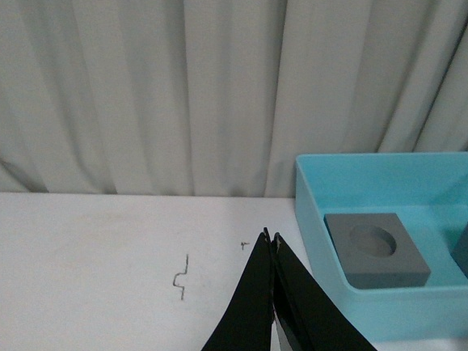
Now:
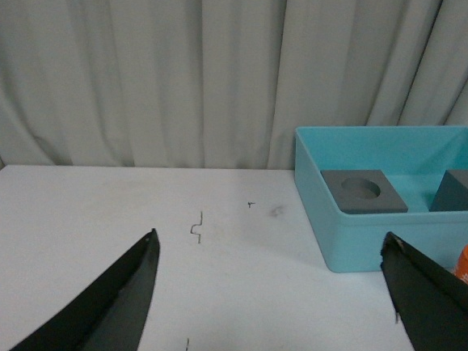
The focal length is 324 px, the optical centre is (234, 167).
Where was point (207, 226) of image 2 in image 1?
[192, 275]
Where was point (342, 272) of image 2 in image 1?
hidden
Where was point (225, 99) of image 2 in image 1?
[215, 123]
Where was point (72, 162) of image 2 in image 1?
[46, 189]
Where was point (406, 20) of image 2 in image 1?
[430, 35]
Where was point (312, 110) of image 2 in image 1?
[315, 136]
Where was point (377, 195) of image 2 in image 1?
[392, 250]
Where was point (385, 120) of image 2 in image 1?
[400, 147]
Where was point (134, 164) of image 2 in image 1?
[116, 191]
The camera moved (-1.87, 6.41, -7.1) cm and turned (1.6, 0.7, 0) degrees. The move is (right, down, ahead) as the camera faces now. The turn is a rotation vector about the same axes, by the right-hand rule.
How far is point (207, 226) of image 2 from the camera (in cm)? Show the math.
Same point in image 1: (192, 275)
Lens distortion: small
Without the rotation = (192, 275) rotated by (-1.6, -0.7, 0) degrees = (188, 285)
Shift in y = 285 - 226 = 59 px
Pixels from centre = 285 - 167 = 118 px
Depth = (focal length * move down - pixels from centre * move ahead) / shift = (324 * 6.41 - 118 * (-7.1)) / 59 = (2076.84 - (-837.8)) / 59 = 2914.64 / 59 = 49.4 cm
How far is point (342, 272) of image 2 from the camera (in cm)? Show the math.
Same point in image 1: hidden, so can't triangulate
Depth: about 41.2 cm
